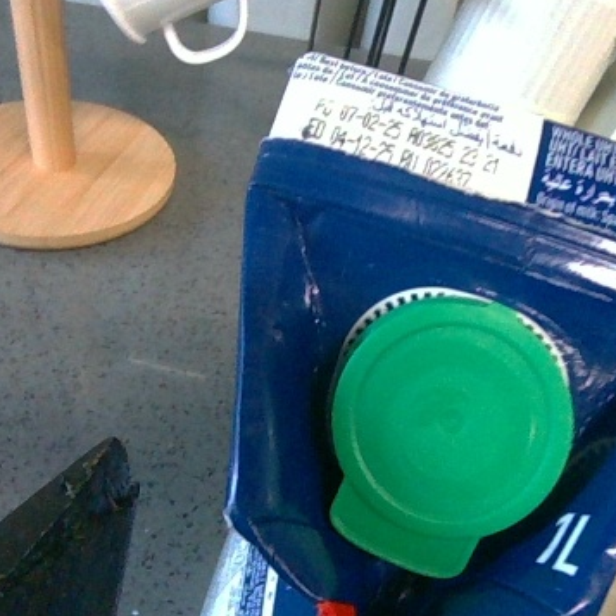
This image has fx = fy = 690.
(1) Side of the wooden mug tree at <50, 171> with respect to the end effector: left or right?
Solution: left
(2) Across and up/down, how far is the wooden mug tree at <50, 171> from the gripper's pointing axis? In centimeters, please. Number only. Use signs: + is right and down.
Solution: (-17.0, 5.3)
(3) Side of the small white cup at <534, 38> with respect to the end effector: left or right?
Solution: right
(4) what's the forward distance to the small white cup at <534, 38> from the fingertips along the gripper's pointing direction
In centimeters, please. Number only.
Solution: 25.3
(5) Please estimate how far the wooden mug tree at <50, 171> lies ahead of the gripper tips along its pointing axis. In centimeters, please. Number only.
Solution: 27.6
